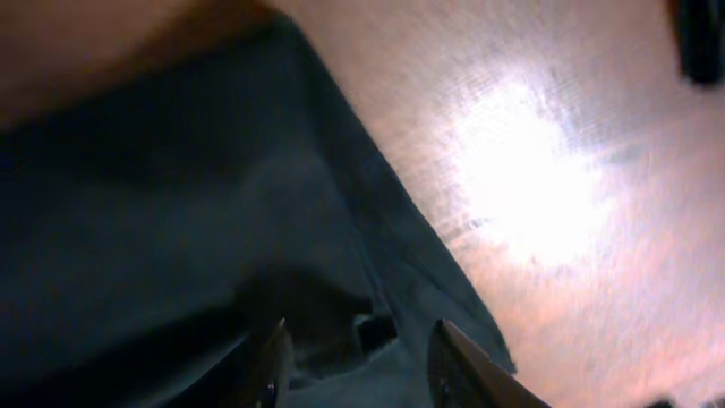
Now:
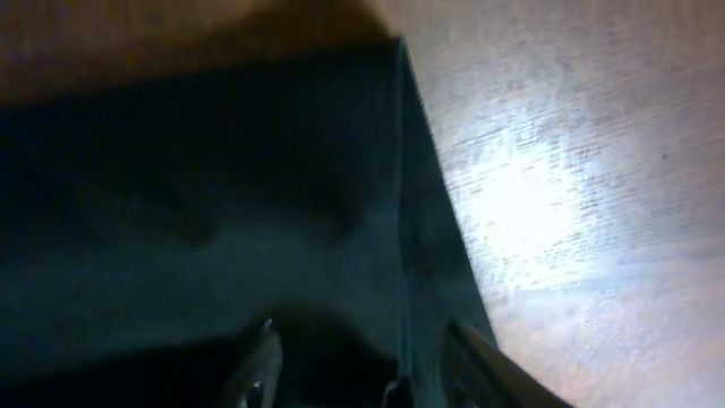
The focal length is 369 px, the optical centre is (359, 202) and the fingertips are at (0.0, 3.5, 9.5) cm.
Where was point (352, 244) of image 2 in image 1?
[295, 195]
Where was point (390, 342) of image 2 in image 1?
[359, 284]
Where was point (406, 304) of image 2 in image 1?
[364, 244]
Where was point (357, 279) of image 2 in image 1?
[316, 227]
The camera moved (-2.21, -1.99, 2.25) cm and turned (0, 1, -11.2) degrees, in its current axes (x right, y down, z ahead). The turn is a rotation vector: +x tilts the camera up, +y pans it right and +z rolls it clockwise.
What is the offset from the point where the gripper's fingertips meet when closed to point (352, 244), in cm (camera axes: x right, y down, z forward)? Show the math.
Same point in image 1: (295, 195)
Lens distortion: small
With the camera's turn undone = (295, 195) rotated by (0, -1, 11.2) degrees = (291, 182)
Shift in y = 182 - 244 = -62 px
Pixels from centre = 182 - 202 = -20 px
Depth = (focal length * move down - pixels from centre * move ahead) / shift = (369 * (-1.99) - (-20) * 2.25) / (-62) = (-734.31 - (-45)) / (-62) = -689.31 / (-62) = 11.1 cm
Right of the camera = (x - centre x) * depth / focal length = (352 - 359) * 11.1 / 369 = -0.2 cm
Down from the camera = (y - centre y) * depth / focal length = (244 - 202) * 11.1 / 369 = 1.3 cm
From the fingertips = (right, down, depth) - fingertips = (-0.2, 1.3, 11.1) - (0.0, 3.5, 9.5) = (-0.2, -2.2, 1.6) cm
Would the fingertips close on that exact spot? no
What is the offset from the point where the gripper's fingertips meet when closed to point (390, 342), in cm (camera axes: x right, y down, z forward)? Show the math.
Same point in image 1: (359, 284)
Lens distortion: small
With the camera's turn undone = (359, 284) rotated by (0, -1, 11.2) degrees = (337, 282)
Shift in y = 282 - 342 = -60 px
Pixels from centre = 282 - 202 = 80 px
Depth = (focal length * move down - pixels from centre * move ahead) / shift = (369 * (-1.99) - 80 * 2.25) / (-60) = (-734.31 - 180) / (-60) = -914.31 / (-60) = 15.2 cm
Right of the camera = (x - centre x) * depth / focal length = (390 - 359) * 15.2 / 369 = 1.3 cm
Down from the camera = (y - centre y) * depth / focal length = (342 - 202) * 15.2 / 369 = 5.8 cm
From the fingertips = (right, down, depth) - fingertips = (1.3, 5.8, 15.2) - (0.0, 3.5, 9.5) = (1.3, 2.3, 5.7) cm
Would the fingertips close on that exact spot? no
